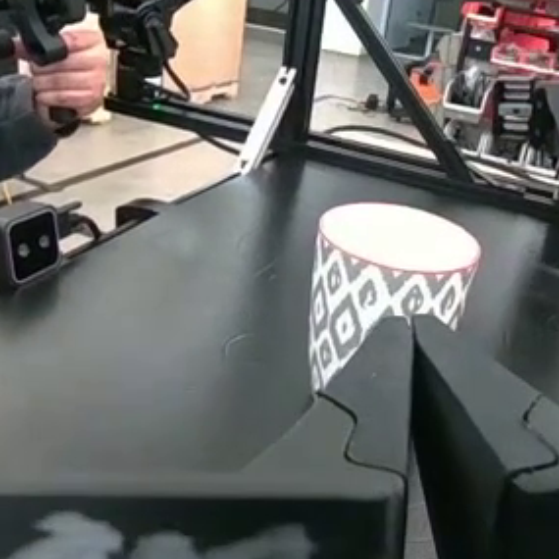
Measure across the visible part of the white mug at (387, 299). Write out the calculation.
Actual size: about 7.9 cm
Opposite edges: (310, 293), (463, 306)
Size in the image = sqrt((463 - 310)^2 + (306 - 293)^2) = 154 px
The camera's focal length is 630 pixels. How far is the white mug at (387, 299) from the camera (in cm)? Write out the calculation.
Distance from the camera = focal length * actual size / size in the image = 630 * 7.9 / 154 = 32.3 cm
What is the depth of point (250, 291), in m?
0.468
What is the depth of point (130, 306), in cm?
42.6
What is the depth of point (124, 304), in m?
0.428
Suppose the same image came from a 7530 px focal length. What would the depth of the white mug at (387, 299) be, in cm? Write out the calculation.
Distance from the camera = focal length * actual size / size in the image = 7530 * 7.9 / 154 = 386.3 cm
